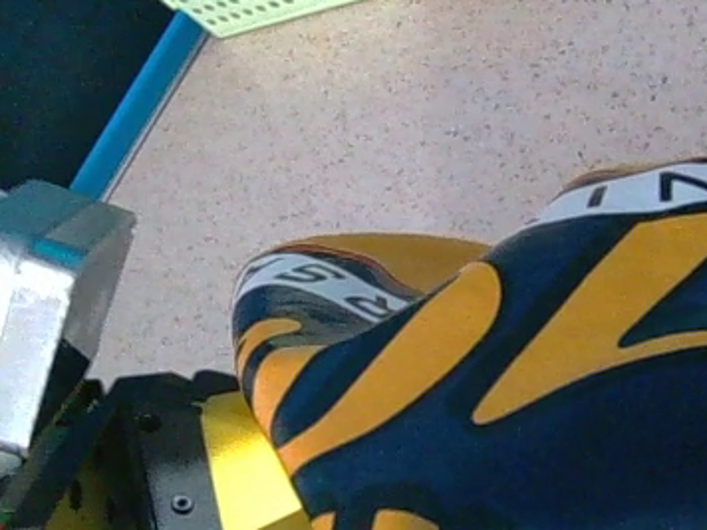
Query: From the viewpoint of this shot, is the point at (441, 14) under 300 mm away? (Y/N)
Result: N.
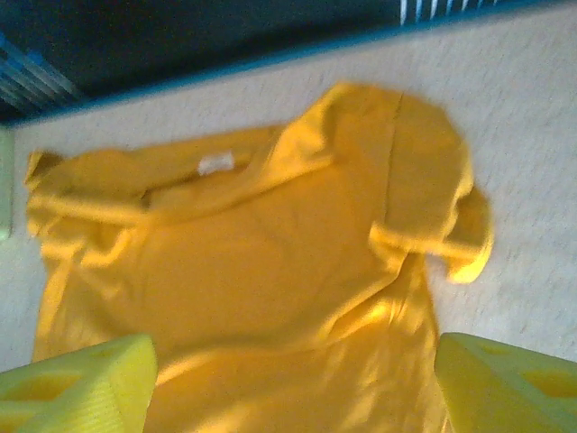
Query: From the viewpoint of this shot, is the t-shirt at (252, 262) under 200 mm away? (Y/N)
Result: N.
